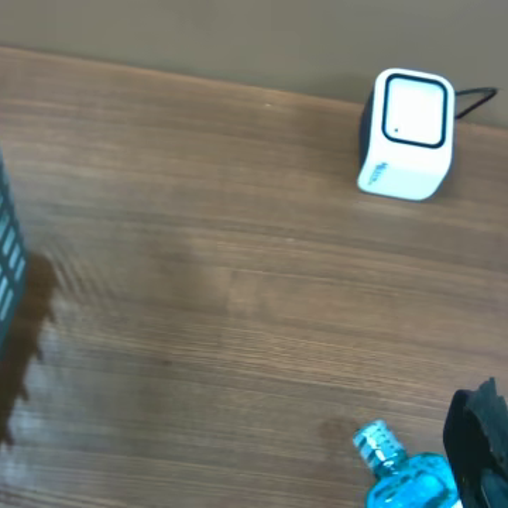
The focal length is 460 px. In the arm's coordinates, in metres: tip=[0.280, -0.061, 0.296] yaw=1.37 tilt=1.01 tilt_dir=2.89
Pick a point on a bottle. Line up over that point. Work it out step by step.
Bottle: pixel (416, 481)
Where the gripper would land: (181, 501)
Error right in the image ≈ 0.178 m
Error up in the image ≈ 0.013 m
Image right, in the arm's axes = (cos(yaw), sin(yaw)) = (cos(1.37), sin(1.37)) = (0.199, 0.980)
Image up, in the arm's axes = (-sin(yaw), cos(yaw)) = (-0.980, 0.199)
Move = error right · image right + error up · image up = 0.178 · (0.199, 0.980) + 0.013 · (-0.980, 0.199) = (0.023, 0.177) m
Target = tip + move = (0.280, -0.061) + (0.023, 0.177) = (0.303, 0.116) m
Length of the move = √(0.023² + 0.177²) = 0.178 m
Lined up before moving (within 0.02 m)? 0.178 ≥ 0.02, so no
